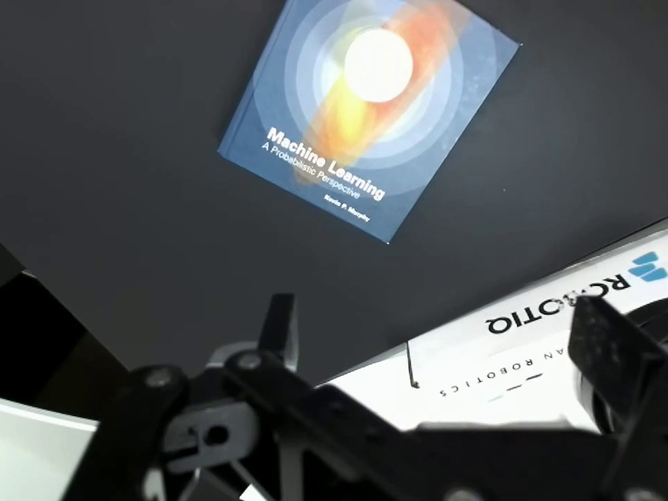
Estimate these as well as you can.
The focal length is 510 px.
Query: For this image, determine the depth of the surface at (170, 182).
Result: 0.59 meters, roughly.
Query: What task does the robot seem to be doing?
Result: The gripper is open and not holding the book, so it may be getting ready to pick it up, but the task isn't certain.
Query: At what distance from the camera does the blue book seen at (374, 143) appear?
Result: It's roughly 0.52 meters from the lens.
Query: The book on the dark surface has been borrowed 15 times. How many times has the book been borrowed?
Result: The book has been borrowed 15 times.
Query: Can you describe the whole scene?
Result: A book with a colorful cover lies on a dark, flat surface, seen from above. A dark robot gripper fills the lower part of the view, with a white Robotiq-branded item behind it. Part of a pale curved object shows in the lower left corner.
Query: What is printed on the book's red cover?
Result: The cover is mainly blue, not red, and it reads "Machine Learning: A Probabilistic Perspective" by Kevin P. Murphy.
